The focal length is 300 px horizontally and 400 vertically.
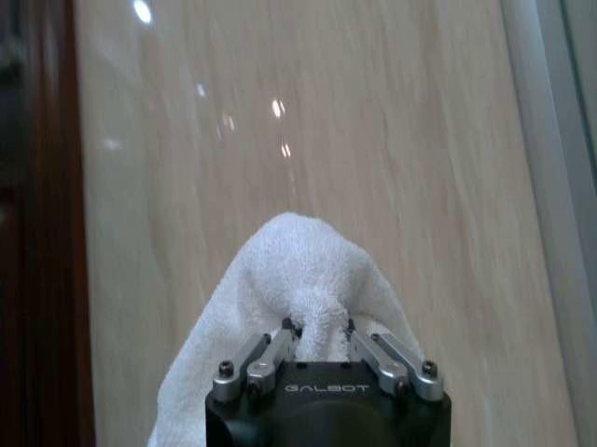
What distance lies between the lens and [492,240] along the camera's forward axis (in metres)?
0.312

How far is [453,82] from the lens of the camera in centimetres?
33.0

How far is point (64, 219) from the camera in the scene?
32.3 centimetres

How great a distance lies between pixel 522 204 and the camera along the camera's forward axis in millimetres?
313

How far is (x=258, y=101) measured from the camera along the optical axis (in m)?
0.343

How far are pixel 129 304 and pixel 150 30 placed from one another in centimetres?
24.4

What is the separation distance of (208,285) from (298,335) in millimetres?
169

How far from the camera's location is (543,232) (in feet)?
1.000

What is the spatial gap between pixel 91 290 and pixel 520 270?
18.16 inches

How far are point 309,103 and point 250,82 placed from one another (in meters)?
0.071

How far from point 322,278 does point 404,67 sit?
0.231 metres

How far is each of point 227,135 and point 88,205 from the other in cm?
17.3

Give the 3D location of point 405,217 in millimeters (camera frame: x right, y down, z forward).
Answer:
(109, -9, 320)

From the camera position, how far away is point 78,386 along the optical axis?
0.312 metres

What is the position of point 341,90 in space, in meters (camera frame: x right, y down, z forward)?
(0.045, -0.115, 0.337)

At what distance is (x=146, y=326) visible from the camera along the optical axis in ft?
1.083

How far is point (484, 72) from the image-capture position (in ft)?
1.077

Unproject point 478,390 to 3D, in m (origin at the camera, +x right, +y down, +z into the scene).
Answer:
(0.176, 0.122, 0.299)
